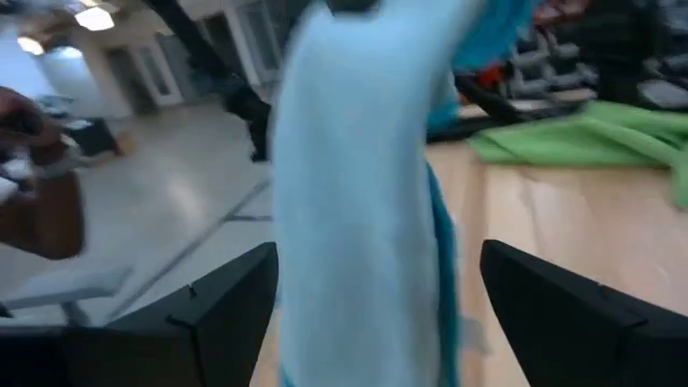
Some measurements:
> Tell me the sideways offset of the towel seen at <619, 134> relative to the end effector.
28.9 centimetres to the right
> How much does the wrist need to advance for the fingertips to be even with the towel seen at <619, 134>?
Roughly 28.1 centimetres
